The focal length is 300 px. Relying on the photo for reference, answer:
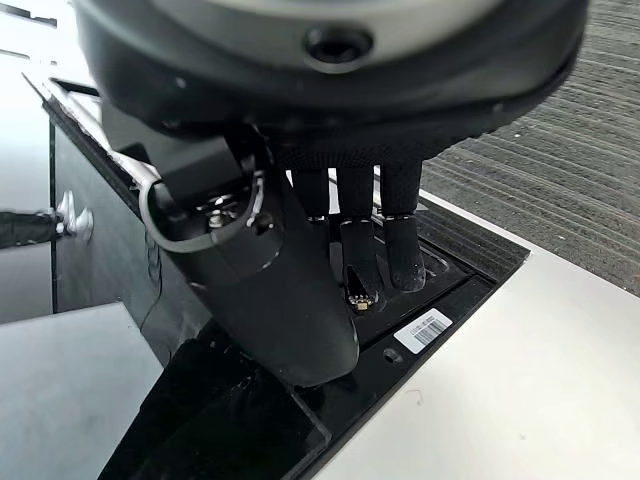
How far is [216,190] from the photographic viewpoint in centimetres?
6.0

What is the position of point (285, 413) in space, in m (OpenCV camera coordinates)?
(-0.012, 0.056, 0.102)

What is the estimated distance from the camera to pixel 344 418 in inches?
4.29

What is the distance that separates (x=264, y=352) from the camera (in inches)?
3.01

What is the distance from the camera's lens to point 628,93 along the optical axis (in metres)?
0.456

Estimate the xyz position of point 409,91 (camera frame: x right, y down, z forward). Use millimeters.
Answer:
(14, -25, 48)

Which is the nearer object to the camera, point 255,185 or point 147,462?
point 255,185

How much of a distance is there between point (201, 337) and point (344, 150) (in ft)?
0.328

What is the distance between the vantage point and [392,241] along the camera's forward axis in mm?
143

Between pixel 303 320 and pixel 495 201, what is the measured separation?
638 millimetres

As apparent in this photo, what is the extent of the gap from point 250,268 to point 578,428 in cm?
17.3

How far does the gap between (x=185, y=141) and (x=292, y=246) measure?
3.0 centimetres

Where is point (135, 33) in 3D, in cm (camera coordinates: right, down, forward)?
(-2.7, -3.2, 4.3)

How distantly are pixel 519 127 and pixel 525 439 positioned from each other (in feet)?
1.945

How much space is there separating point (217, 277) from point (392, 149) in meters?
0.045

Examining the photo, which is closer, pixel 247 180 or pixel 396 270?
pixel 247 180

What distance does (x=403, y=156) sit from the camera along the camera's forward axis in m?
0.067

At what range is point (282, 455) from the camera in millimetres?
95

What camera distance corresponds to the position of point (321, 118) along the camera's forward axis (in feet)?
0.171

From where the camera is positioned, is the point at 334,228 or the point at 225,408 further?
the point at 334,228

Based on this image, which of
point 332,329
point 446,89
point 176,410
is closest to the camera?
point 446,89

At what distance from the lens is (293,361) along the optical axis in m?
0.081

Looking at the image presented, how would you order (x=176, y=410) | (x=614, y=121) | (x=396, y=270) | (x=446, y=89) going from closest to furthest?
(x=446, y=89) < (x=176, y=410) < (x=396, y=270) < (x=614, y=121)
